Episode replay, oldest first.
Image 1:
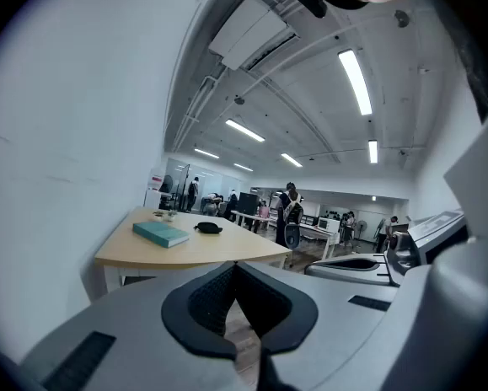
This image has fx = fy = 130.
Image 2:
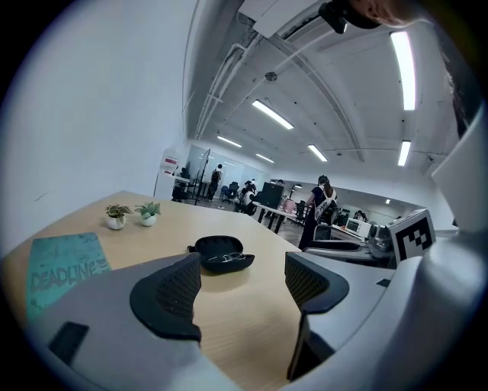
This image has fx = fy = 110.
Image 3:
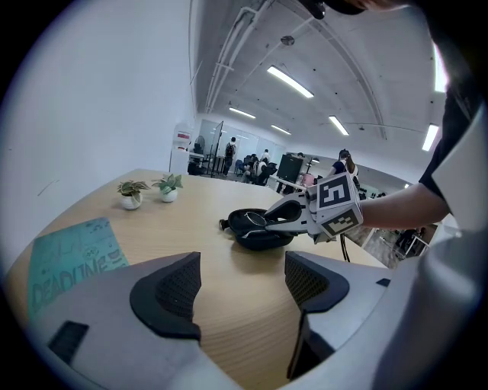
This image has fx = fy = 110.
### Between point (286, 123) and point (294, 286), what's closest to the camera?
Point (294, 286)

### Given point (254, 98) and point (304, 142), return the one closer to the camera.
Point (254, 98)

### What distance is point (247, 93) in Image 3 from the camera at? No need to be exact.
12 feet

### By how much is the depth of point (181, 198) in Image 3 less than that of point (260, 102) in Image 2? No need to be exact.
6 feet

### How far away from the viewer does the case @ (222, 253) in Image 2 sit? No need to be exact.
1 foot

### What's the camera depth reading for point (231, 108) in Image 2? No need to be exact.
12 feet

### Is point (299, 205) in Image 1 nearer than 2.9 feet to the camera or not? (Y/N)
N

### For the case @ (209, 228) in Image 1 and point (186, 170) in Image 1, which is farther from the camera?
Point (186, 170) in Image 1

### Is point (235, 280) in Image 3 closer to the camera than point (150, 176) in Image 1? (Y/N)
Y

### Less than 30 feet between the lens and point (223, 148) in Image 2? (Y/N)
Y

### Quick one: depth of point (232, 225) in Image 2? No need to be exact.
2 feet

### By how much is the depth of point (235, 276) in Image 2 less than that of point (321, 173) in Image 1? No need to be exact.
16 feet

